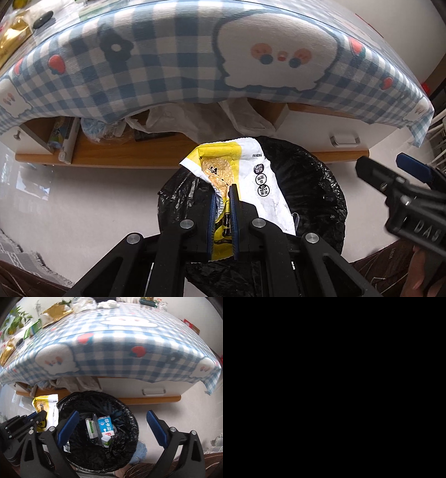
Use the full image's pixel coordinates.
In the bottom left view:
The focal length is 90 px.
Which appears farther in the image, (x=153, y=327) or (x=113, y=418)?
(x=113, y=418)

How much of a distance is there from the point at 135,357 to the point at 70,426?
13.0cm

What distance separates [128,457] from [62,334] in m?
0.34

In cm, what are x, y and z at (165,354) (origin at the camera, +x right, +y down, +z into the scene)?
(8.1, -5.2, 11.0)

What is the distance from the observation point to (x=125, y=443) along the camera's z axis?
0.23 metres

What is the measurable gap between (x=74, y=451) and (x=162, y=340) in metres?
0.40

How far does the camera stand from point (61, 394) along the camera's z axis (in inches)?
15.23

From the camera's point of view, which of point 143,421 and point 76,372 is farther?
point 143,421

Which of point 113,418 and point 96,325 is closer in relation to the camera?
point 96,325

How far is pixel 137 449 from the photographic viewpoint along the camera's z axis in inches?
14.00

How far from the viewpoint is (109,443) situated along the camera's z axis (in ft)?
1.21

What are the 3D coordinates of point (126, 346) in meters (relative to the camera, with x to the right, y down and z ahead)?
(0.018, -0.056, 0.108)

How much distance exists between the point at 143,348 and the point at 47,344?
0.17m

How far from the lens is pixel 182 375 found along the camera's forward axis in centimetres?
15.1

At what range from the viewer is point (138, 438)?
43.1 centimetres

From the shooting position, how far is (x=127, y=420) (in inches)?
9.68

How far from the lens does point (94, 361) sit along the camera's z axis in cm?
13.3
